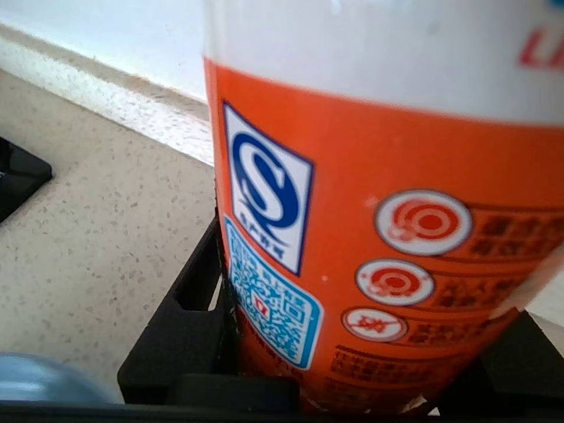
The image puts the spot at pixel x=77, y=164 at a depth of 10.5 in.
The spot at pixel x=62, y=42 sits 10.5 in from the camera.
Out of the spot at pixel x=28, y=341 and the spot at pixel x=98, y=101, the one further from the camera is the spot at pixel x=98, y=101.
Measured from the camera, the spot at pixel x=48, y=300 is 8.2 in away.
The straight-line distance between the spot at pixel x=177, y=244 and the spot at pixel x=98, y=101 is 5.4 in.
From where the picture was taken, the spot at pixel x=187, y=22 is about 7.9 in away.
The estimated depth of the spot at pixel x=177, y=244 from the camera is 8.9 in.
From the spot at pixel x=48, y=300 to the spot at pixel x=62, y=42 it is 7.0 in.
